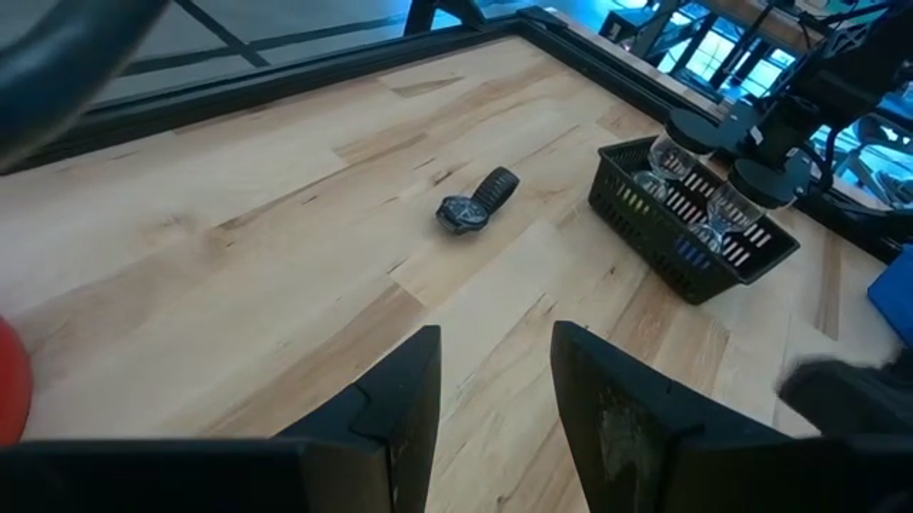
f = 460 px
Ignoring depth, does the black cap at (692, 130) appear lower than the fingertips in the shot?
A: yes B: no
B: no
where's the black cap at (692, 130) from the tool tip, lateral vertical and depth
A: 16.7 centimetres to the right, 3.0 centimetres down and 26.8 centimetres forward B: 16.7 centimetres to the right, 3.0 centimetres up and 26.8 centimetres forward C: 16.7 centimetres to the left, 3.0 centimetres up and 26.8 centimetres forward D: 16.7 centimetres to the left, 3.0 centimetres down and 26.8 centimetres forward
B: 16.7 centimetres to the right, 3.0 centimetres up and 26.8 centimetres forward
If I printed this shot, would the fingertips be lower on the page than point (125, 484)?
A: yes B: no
B: no
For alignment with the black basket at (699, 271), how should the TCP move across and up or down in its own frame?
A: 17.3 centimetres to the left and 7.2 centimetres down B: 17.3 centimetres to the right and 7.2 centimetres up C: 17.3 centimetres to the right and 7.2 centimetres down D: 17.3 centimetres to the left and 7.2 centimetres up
C: 17.3 centimetres to the right and 7.2 centimetres down
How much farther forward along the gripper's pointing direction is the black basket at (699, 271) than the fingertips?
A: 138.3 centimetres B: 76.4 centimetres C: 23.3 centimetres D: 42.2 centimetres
C: 23.3 centimetres
